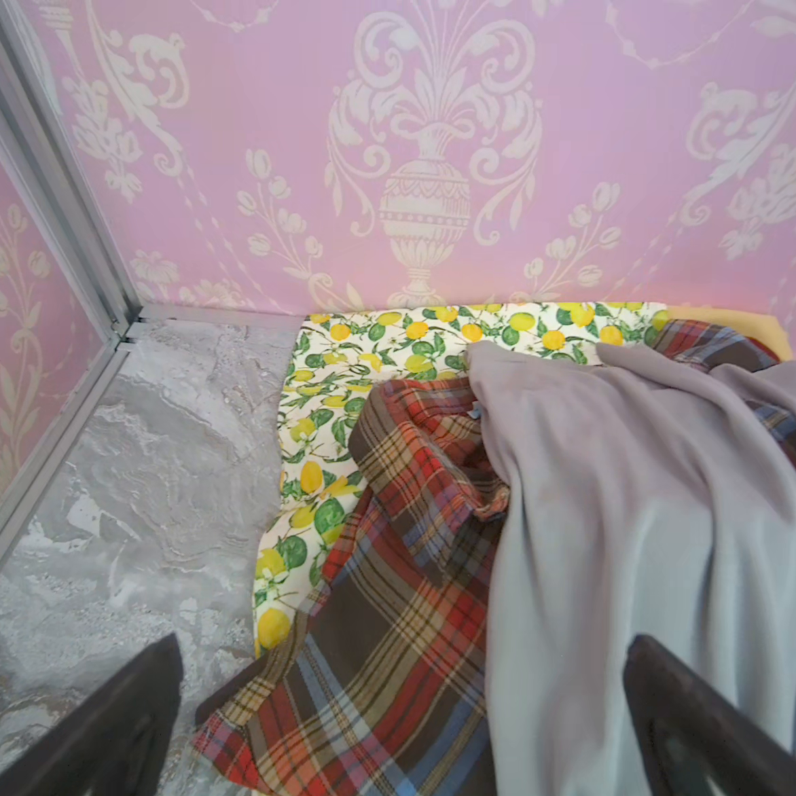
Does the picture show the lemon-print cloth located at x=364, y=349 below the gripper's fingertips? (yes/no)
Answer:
no
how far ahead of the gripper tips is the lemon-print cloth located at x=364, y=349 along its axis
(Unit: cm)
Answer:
approximately 36.0 cm
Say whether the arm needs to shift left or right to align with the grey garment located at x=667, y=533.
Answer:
right
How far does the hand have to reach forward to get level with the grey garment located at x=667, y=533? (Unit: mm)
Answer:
approximately 96 mm
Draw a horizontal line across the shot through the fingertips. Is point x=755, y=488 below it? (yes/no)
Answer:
no
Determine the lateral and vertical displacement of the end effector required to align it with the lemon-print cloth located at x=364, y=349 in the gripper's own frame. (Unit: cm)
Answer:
3.2 cm left, then 7.2 cm down
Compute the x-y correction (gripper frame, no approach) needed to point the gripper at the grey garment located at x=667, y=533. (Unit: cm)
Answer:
12.1 cm right, then 5.5 cm down
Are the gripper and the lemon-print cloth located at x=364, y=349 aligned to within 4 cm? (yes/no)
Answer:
no
